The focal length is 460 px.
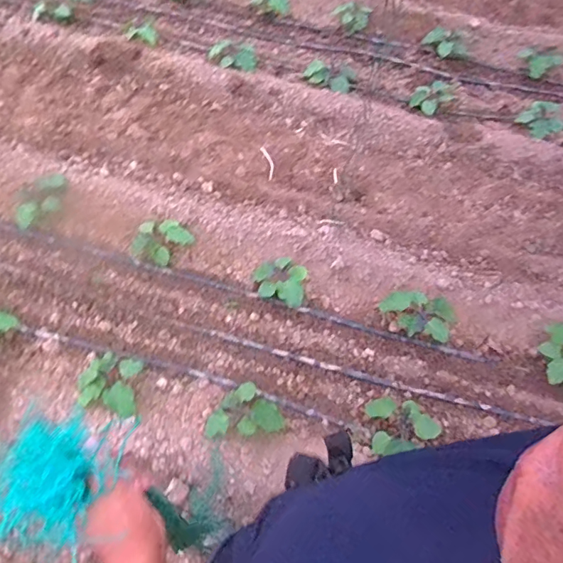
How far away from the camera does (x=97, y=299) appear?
1.864 metres

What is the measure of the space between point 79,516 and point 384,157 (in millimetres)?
2221

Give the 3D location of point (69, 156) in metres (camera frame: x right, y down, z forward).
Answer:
(-1.009, -0.597, 2.179)

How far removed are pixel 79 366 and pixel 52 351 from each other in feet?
0.403

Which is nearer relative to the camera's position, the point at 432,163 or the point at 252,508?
the point at 252,508

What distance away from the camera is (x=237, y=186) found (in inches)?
84.56

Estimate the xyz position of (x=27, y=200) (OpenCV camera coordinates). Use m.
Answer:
(-1.101, -0.349, 1.985)

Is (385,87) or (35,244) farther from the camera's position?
(385,87)

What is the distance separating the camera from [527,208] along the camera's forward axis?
88.24 inches

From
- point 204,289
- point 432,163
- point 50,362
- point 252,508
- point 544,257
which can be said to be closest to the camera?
point 252,508

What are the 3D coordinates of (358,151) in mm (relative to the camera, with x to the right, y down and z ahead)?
(389, -655, 2313)

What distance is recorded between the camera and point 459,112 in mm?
2557

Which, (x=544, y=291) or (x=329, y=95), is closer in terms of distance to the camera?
(x=544, y=291)

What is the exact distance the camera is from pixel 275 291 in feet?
5.835

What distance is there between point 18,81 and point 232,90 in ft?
3.669

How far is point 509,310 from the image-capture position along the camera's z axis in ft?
6.204

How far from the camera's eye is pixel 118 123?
7.754 feet

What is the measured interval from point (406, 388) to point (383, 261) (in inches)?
20.29

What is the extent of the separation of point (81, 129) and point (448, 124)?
6.232 feet

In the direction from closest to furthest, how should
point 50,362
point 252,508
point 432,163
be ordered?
point 252,508
point 50,362
point 432,163

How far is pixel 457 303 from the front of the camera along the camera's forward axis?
1.884 metres

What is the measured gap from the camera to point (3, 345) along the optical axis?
1678 mm

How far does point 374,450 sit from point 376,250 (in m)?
0.801
